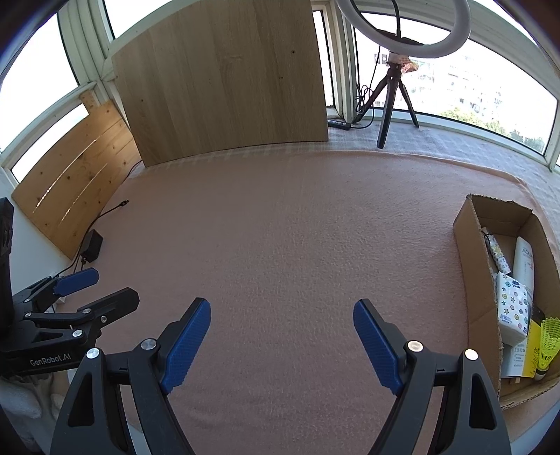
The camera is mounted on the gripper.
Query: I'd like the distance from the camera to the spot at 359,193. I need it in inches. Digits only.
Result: 12.5
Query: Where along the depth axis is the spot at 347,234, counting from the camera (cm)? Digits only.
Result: 27.7
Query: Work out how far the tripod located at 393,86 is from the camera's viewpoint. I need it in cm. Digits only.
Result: 31.5
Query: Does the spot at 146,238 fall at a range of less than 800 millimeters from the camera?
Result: yes
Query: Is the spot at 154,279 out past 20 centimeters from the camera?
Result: yes
